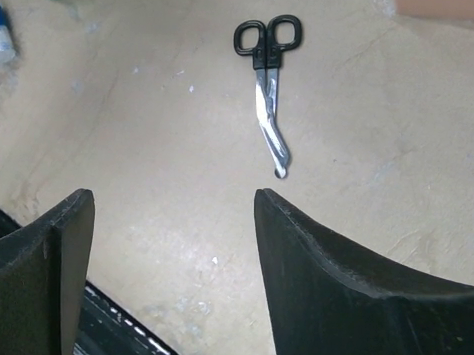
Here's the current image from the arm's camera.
the scissors lateral side ... Right.
